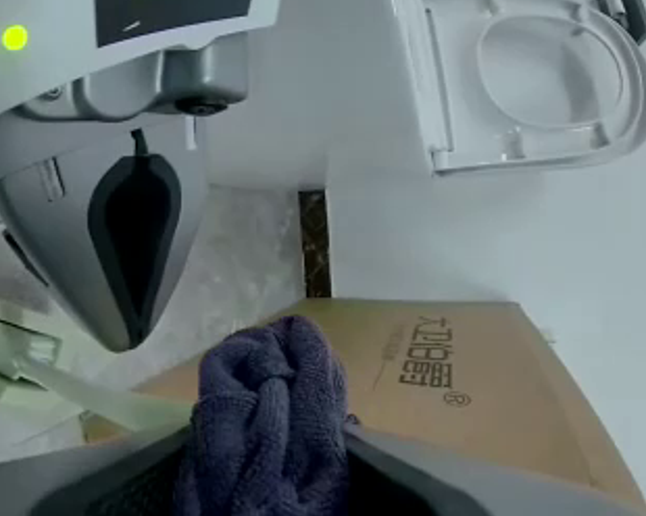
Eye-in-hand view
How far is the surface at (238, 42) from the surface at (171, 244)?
8.8 cm.
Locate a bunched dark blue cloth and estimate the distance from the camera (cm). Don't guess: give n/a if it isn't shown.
(267, 450), 6.0 cm
